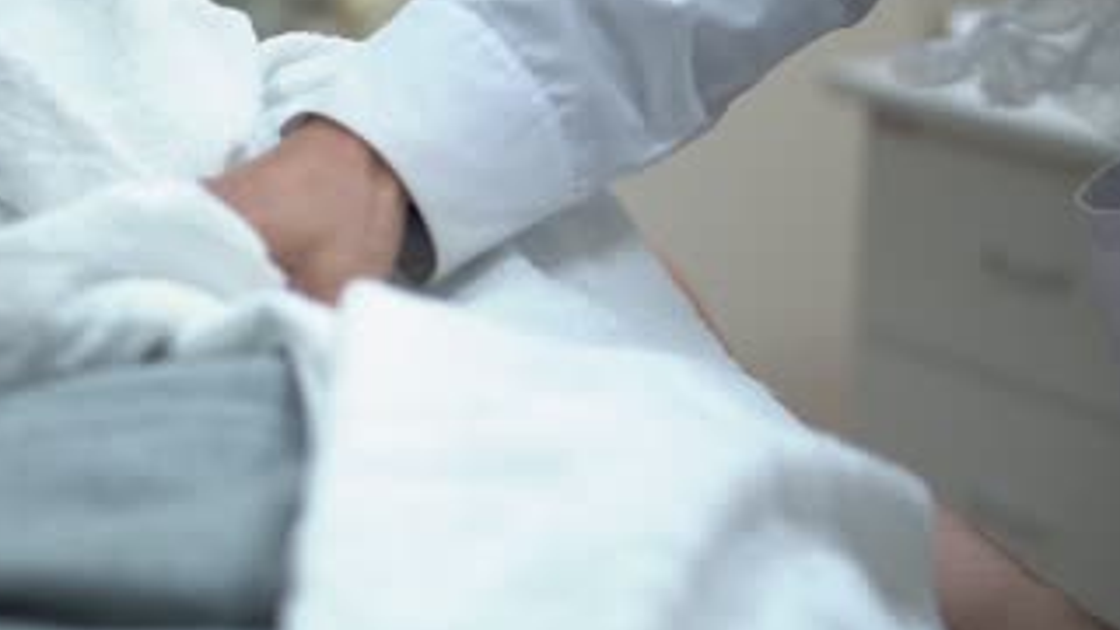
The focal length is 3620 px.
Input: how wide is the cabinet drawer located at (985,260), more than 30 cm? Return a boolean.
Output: true
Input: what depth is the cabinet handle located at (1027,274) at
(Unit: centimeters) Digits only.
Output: 376.2
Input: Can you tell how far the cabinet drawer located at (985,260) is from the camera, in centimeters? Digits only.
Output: 382.1
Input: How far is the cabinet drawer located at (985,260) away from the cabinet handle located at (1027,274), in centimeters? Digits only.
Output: 6.9
